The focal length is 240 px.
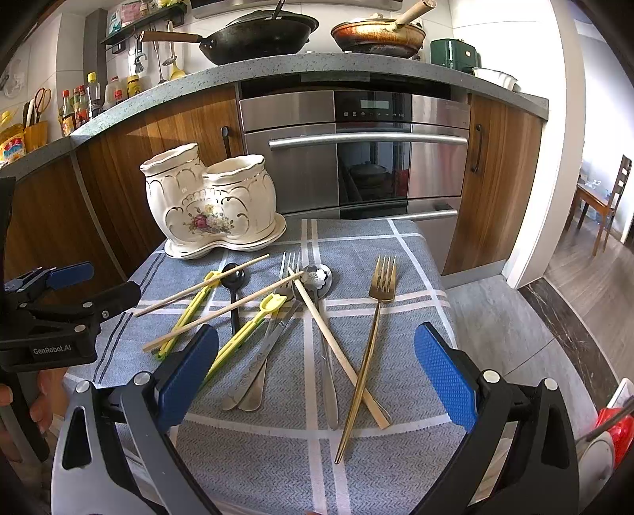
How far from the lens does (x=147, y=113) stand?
37.2cm

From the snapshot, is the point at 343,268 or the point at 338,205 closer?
the point at 343,268

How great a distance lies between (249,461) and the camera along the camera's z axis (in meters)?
0.124

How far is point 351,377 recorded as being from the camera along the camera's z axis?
175 mm

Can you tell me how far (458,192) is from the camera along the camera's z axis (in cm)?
62.9

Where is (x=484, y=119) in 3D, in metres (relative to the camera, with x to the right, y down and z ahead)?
(0.499, -0.410, 0.491)

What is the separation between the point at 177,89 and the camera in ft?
1.125

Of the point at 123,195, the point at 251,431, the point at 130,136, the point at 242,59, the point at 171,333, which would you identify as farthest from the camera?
the point at 242,59

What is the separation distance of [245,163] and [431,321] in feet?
0.968

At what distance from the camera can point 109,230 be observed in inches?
19.90

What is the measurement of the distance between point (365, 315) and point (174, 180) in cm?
26.2

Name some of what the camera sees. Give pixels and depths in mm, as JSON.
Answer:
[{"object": "black spoon", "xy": [234, 277], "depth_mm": 280}, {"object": "steel spoon", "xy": [317, 277], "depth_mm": 266}, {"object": "small table", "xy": [356, 241], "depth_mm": 328}, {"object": "steel oven", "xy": [365, 158], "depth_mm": 538}, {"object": "gold fork", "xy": [372, 340], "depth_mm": 195}, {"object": "cream two-pot ceramic holder", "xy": [209, 206], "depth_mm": 271}]

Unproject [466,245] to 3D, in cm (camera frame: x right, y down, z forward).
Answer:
(56.1, -5.4, 76.6)

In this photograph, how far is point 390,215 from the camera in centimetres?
64.1

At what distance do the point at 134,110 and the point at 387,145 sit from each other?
59.1 centimetres

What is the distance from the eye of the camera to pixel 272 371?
7.42 inches

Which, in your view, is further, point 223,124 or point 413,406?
point 223,124

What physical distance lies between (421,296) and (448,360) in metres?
0.174
